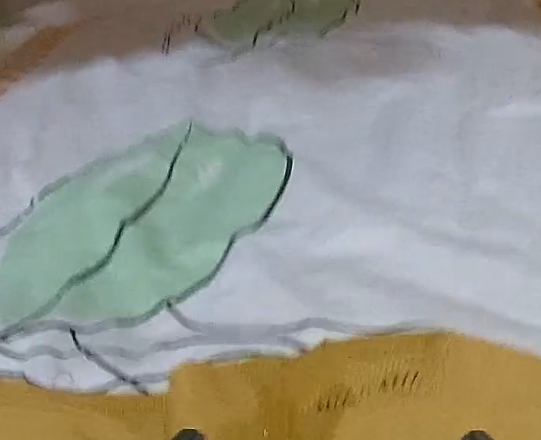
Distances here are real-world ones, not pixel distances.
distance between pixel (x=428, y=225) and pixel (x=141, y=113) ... 0.371 m
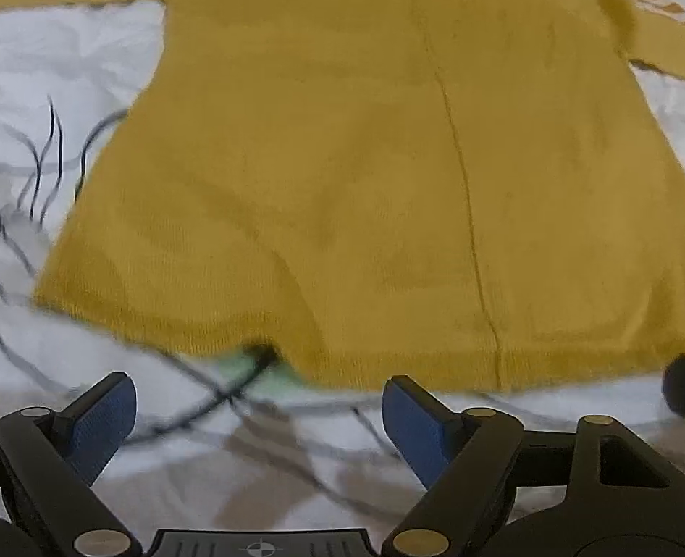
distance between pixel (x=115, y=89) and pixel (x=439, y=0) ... 0.290 m
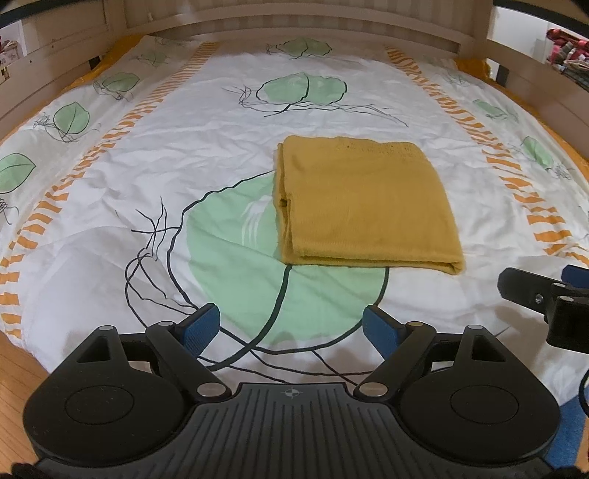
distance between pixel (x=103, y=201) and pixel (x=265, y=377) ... 0.312 m
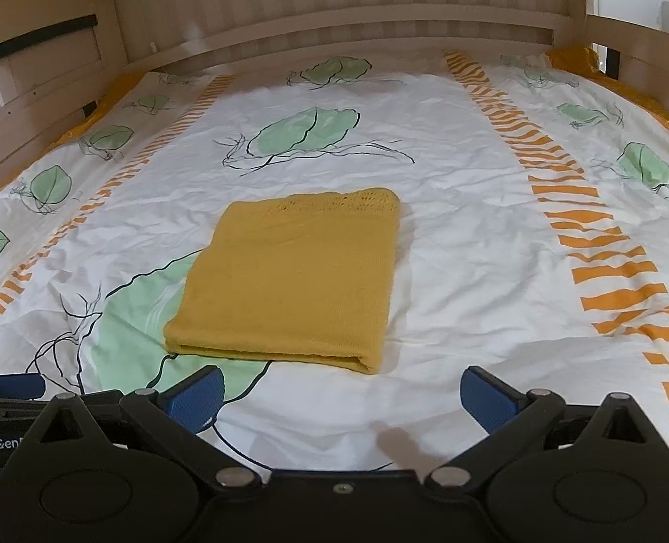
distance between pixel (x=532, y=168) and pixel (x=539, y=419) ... 0.485 m
